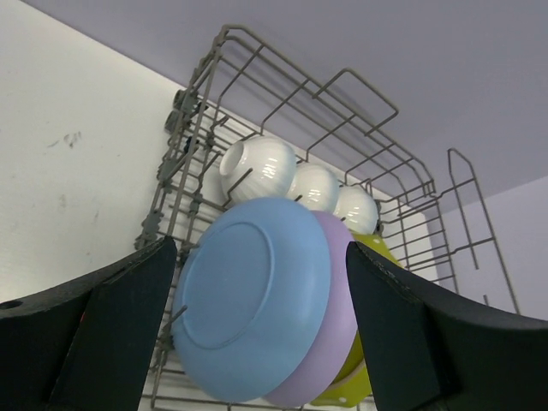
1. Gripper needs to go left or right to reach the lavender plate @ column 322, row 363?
right
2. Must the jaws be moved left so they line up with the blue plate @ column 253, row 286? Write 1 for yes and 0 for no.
1
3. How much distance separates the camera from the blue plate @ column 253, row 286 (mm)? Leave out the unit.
281
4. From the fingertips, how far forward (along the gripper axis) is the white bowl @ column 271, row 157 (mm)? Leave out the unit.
237
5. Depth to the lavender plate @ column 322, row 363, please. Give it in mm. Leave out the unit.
258
